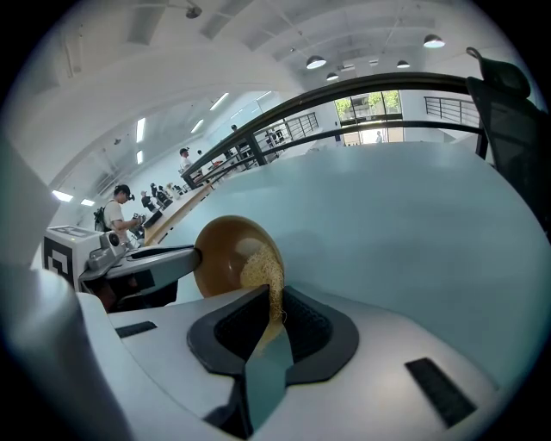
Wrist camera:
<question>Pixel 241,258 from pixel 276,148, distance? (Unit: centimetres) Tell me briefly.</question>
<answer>I'd say 84.9 cm.</answer>
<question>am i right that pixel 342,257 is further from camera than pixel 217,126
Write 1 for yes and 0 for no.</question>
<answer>0</answer>
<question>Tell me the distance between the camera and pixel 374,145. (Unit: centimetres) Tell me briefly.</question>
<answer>It's roughly 34.5 cm from the lens.</answer>
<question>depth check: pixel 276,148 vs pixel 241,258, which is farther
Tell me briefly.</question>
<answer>Pixel 276,148 lies farther out.</answer>
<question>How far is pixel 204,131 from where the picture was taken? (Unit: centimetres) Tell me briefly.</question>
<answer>It's roughly 500.1 cm from the lens.</answer>
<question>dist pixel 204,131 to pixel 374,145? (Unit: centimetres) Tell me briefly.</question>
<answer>720.9 cm</answer>
